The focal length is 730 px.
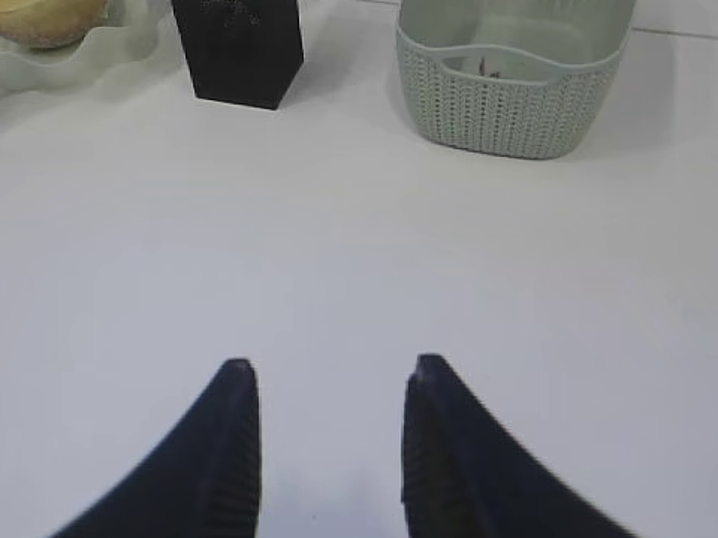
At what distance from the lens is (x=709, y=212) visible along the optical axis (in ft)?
1.591

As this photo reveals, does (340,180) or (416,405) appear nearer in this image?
(416,405)

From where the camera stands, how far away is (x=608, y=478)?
0.378 m

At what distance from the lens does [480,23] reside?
2.067 ft

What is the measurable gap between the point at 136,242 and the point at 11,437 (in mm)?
143

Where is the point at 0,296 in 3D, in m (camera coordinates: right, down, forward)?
(-0.228, 0.017, 0.464)

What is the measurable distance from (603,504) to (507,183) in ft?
0.732

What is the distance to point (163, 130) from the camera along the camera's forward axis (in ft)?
1.833

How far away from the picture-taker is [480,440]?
91mm

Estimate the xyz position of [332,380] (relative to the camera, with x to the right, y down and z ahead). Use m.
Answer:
(-0.015, 0.062, 0.417)

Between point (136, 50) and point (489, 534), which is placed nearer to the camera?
point (489, 534)

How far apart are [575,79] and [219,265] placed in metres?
0.252

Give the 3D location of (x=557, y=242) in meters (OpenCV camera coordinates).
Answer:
(0.127, -0.017, 0.474)

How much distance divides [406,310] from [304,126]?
0.188 meters

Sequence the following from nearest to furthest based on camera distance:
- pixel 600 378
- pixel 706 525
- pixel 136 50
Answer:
pixel 706 525 → pixel 600 378 → pixel 136 50

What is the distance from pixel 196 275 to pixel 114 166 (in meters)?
0.130

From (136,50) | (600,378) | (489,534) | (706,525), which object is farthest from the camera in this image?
(136,50)

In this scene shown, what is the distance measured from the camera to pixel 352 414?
40.3 cm

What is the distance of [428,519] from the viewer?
102 millimetres

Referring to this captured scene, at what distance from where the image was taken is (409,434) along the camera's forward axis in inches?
4.44

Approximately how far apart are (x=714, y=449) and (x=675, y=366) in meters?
0.048

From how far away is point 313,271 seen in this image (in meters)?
0.467

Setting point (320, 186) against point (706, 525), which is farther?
point (320, 186)
